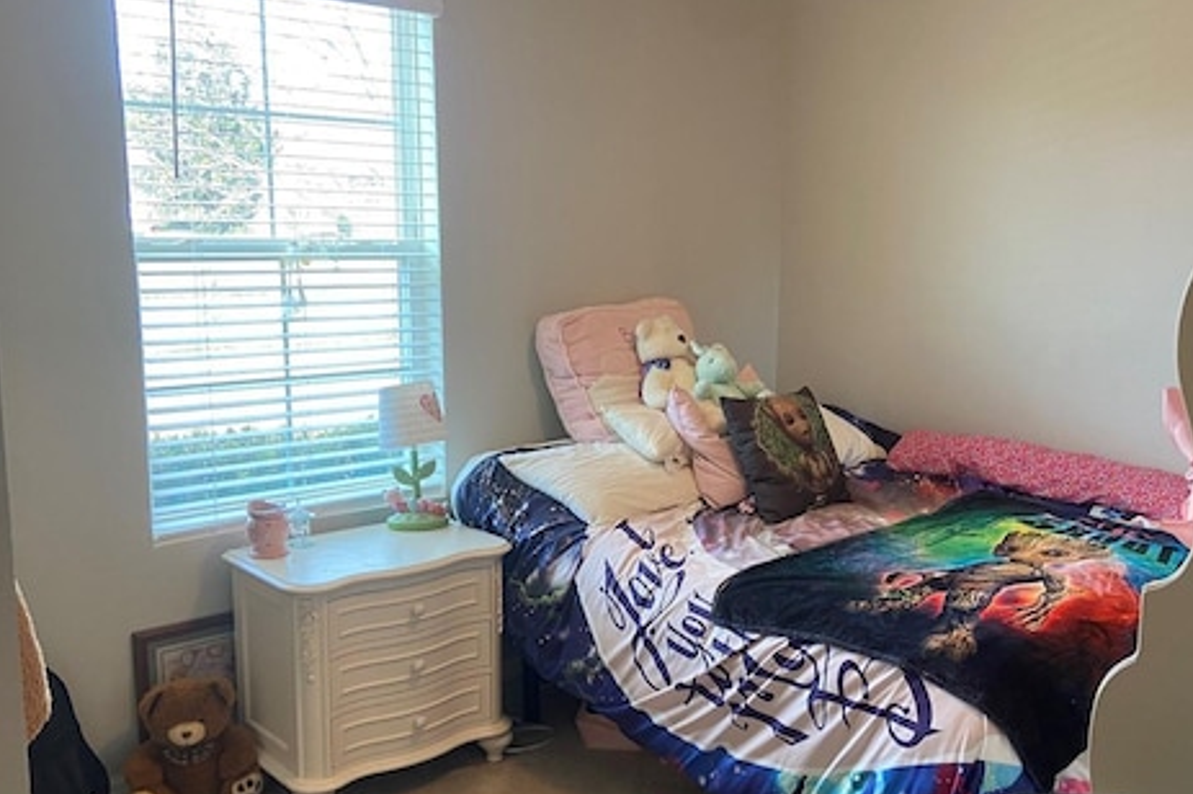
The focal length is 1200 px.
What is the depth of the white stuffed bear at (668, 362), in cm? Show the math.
Edges: (655, 316), (665, 409)
Real size ≈ 27.8 cm
Size in the image = √((665 − 655)² + (409 − 316)²) = 94 px
Distance = focal length × real size ÷ size in the image = 1200 × 27.8 ÷ 94 = 354.9 cm
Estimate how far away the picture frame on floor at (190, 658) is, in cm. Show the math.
Edges: (132, 667), (234, 647)
Real size ≈ 26.3 cm
Size in the image = √((234 − 132)² + (667 − 647)²) = 104 px
Distance = focal length × real size ÷ size in the image = 1200 × 26.3 ÷ 104 = 303.5 cm
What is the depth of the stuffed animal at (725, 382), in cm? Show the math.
Edges: (691, 343), (768, 393)
Real size ≈ 26.4 cm
Size in the image = √((768 − 691)² + (393 − 343)²) = 92 px
Distance = focal length × real size ÷ size in the image = 1200 × 26.4 ÷ 92 = 344.3 cm
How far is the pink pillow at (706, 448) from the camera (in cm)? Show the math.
Edges: (684, 391), (734, 506)
Real size ≈ 33.9 cm
Size in the image = √((734 − 684)² + (506 − 391)²) = 125 px
Distance = focal length × real size ÷ size in the image = 1200 × 33.9 ÷ 125 = 325.4 cm
